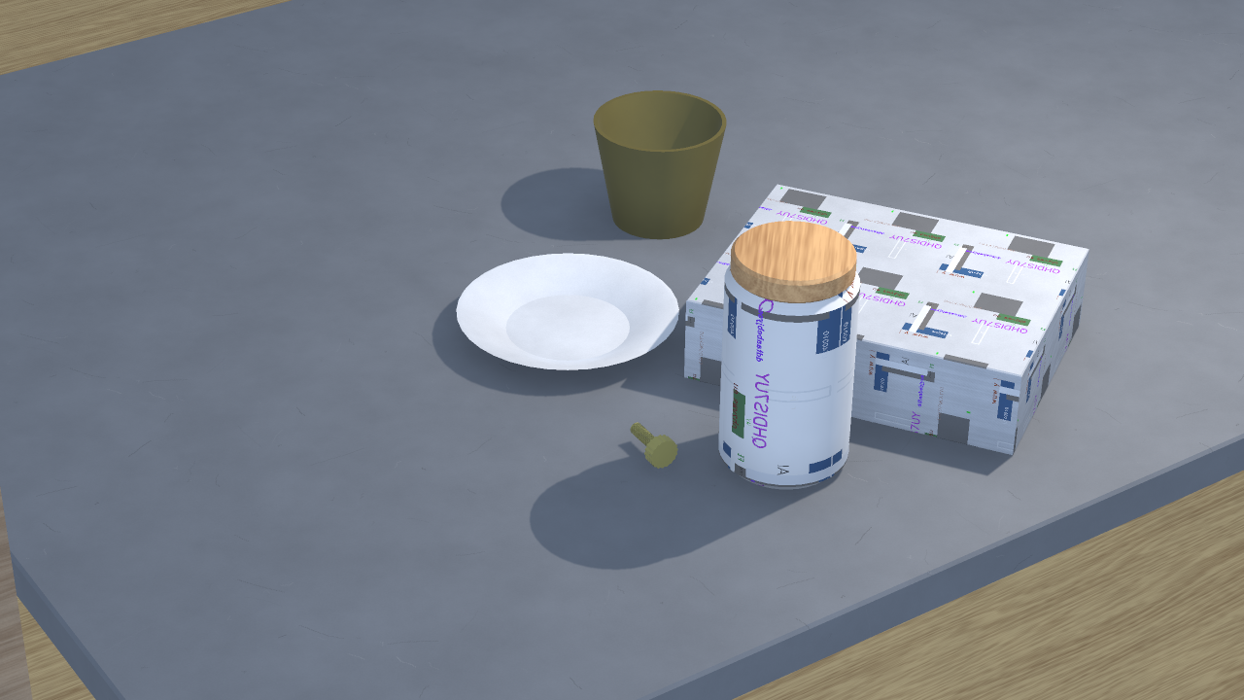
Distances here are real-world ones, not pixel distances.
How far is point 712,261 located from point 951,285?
201 millimetres

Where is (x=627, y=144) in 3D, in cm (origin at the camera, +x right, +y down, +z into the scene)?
(0.4, -14.5, 176.5)

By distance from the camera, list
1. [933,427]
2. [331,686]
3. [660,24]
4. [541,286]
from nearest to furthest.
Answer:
1. [331,686]
2. [933,427]
3. [541,286]
4. [660,24]

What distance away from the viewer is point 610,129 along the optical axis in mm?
1749

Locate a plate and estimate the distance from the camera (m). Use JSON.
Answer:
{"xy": [568, 311], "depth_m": 1.647}

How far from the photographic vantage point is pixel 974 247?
161.5cm

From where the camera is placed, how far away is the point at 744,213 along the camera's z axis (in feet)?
5.803

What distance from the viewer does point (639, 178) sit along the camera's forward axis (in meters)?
1.702

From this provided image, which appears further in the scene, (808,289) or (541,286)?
(541,286)

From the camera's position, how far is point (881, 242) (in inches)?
63.76

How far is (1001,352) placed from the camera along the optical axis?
1.509 meters

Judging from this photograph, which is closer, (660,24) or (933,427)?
(933,427)

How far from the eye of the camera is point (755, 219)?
1644mm

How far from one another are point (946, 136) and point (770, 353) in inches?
19.39

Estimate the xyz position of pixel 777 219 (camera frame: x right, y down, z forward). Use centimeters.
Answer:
(10.2, -8.6, 164.4)

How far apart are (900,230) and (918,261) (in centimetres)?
3.9

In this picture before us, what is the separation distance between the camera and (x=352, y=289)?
1.676 meters

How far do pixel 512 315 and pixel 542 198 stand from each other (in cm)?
16.5

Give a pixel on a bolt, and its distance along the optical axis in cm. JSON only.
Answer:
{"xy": [656, 446], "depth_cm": 149.4}
